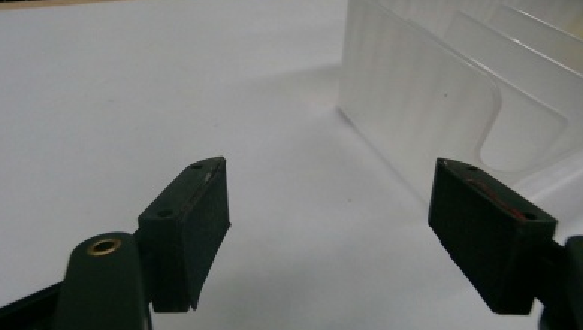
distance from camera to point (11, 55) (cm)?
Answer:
26.6 centimetres
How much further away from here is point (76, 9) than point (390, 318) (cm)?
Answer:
18.2 centimetres
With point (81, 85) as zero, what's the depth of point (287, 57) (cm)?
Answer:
4.8 centimetres
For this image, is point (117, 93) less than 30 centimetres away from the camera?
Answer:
Yes
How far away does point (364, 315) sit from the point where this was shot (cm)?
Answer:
14.8 centimetres
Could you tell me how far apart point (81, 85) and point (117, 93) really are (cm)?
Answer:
3.0 centimetres
